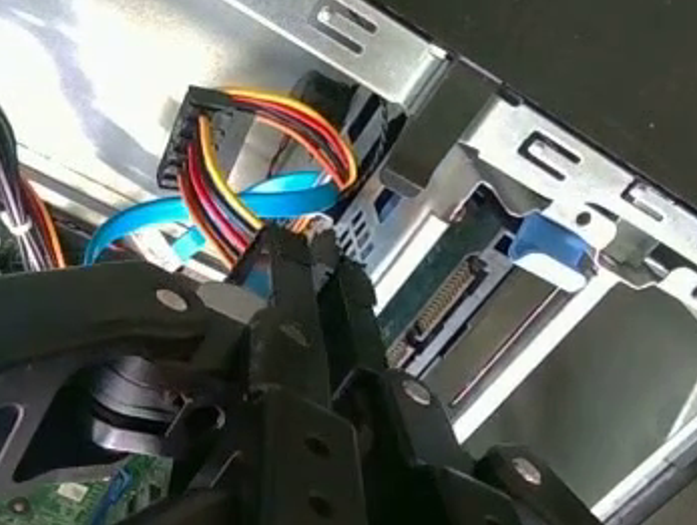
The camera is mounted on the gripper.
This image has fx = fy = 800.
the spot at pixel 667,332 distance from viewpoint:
23.3 cm
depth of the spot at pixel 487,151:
15.5 cm
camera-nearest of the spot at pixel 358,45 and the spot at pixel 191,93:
the spot at pixel 358,45
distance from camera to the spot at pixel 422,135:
15.1 cm
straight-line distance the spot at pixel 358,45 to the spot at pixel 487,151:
3.3 cm
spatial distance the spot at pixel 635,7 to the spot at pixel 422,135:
3.9 cm
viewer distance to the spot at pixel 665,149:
15.3 cm
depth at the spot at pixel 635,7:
13.9 cm
